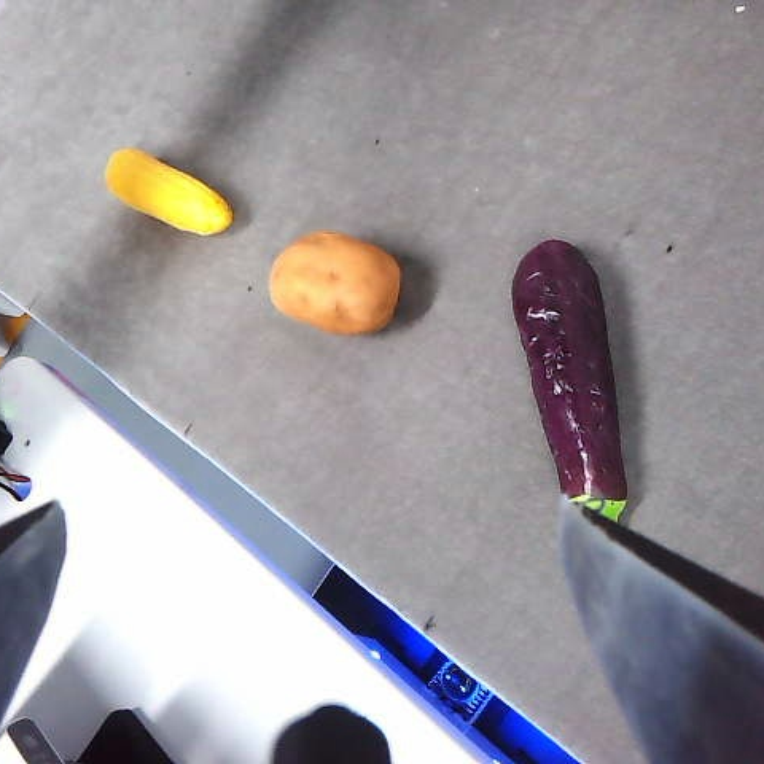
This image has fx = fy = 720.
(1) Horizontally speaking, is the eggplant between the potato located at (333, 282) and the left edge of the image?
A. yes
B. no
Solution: B. no
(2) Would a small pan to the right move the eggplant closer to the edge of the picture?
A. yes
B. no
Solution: B. no
